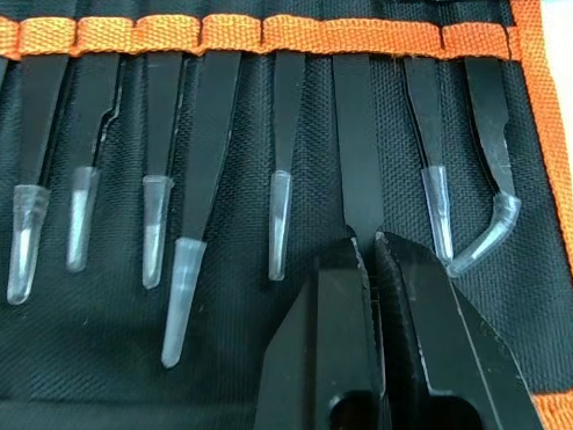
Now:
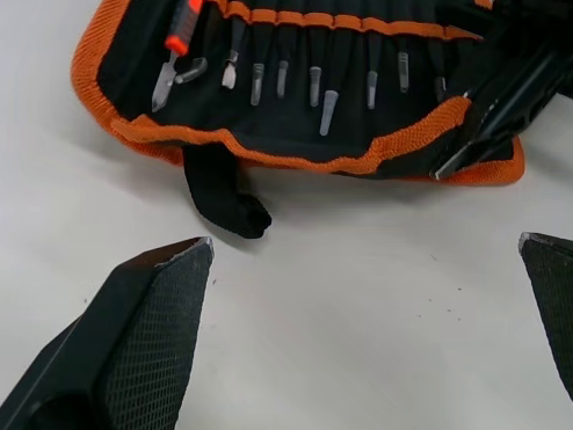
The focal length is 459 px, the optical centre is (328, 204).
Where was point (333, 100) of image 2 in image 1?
[193, 264]
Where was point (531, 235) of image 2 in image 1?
on the gripper
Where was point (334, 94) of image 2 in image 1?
[196, 248]
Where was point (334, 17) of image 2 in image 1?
[201, 24]
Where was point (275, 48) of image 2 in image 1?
[68, 119]
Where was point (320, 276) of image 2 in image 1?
out of view
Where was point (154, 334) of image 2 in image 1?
on the gripper
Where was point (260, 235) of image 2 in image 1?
out of view
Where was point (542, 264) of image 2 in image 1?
on the gripper
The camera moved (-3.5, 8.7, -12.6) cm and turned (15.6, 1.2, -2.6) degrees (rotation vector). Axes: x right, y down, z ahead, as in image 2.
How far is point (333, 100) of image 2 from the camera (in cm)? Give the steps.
Match in image 1: (193, 264)
Lens distortion: small
Corrected for the turn = (193, 264) rotated by (-15.6, -1.2, 2.6) degrees = (166, 393)
Shift in y = 393 - 100 = 293 px
Pixels from centre = 393 - 204 = 189 px
Depth = (focal length · move down - pixels from centre · move ahead) / shift = (459 · 8.7 - 189 · (-12.6)) / 293 = (3993.3 - (-2381.4)) / 293 = 6374.7 / 293 = 21.8 cm
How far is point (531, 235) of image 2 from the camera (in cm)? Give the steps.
Match in image 1: it moves with the camera, so can't triangulate
Depth by eye ≈ 10.0 cm
